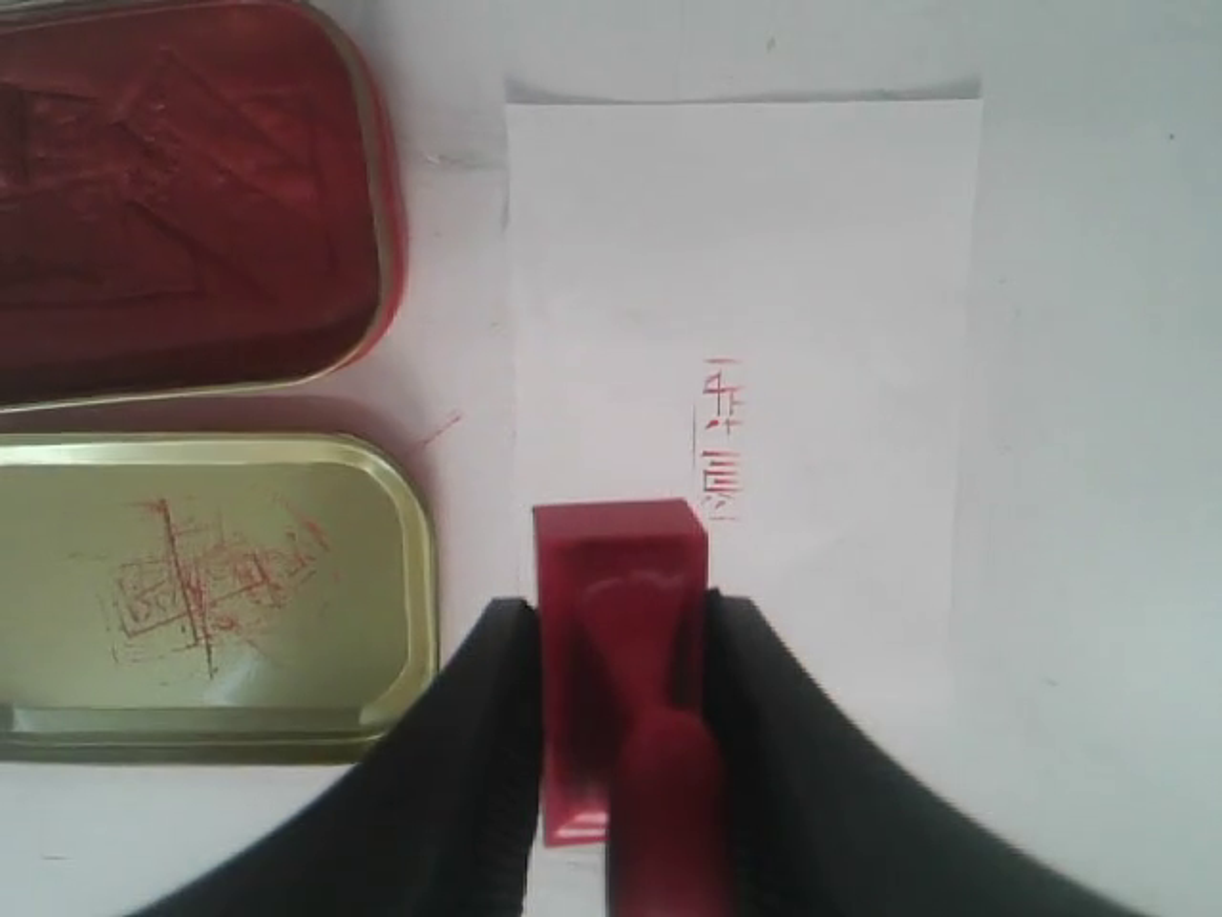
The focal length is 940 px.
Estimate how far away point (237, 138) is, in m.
0.207
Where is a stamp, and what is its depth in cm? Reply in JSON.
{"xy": [621, 709], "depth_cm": 10.6}
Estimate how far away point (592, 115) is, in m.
0.213
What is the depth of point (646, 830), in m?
0.087
